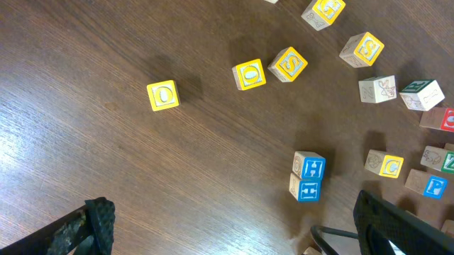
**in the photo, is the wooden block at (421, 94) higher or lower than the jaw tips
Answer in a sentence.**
The wooden block at (421, 94) is higher in the photo.

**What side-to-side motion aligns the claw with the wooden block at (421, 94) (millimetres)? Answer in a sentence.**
To line the gripper up with the wooden block at (421, 94), it needs to move 256 millimetres to the right.

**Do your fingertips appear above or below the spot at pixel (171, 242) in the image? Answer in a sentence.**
The fingertips appear above the spot at pixel (171, 242) in the image.

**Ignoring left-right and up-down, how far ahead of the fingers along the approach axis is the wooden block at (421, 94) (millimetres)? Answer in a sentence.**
The remaining forward travel before the fingers are even with the wooden block at (421, 94) is 220 millimetres.

